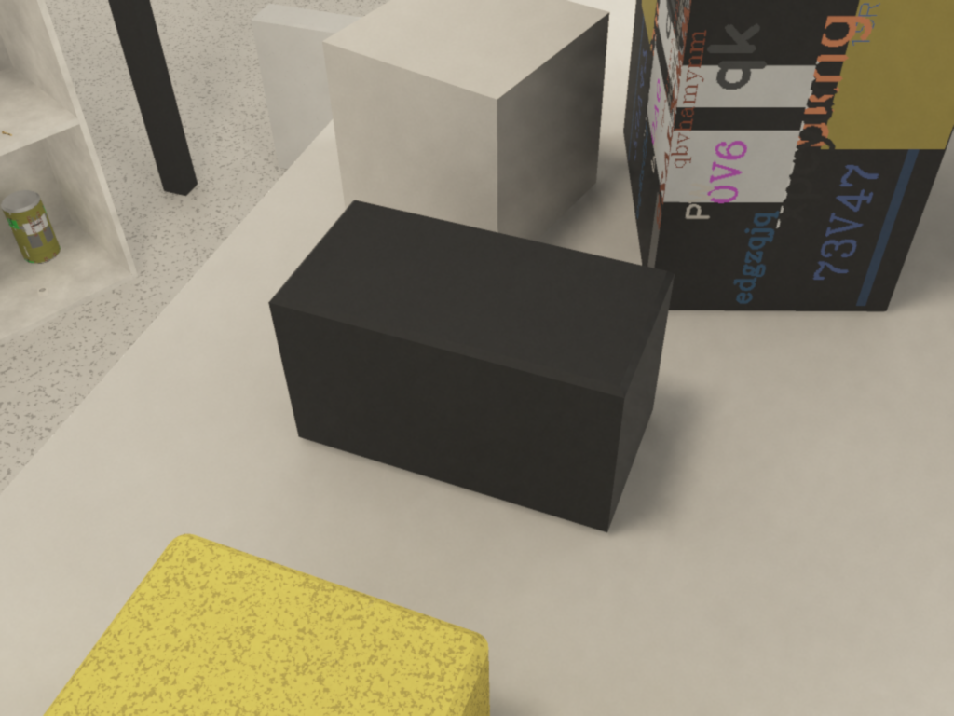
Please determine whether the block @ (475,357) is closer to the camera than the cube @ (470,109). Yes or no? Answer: yes
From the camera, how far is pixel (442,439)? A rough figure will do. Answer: The range from the camera to pixel (442,439) is 23 centimetres.
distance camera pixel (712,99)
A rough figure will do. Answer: In camera coordinates, pixel (712,99) has a depth of 24 centimetres.
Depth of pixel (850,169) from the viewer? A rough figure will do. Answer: The z-distance from the camera to pixel (850,169) is 25 centimetres.
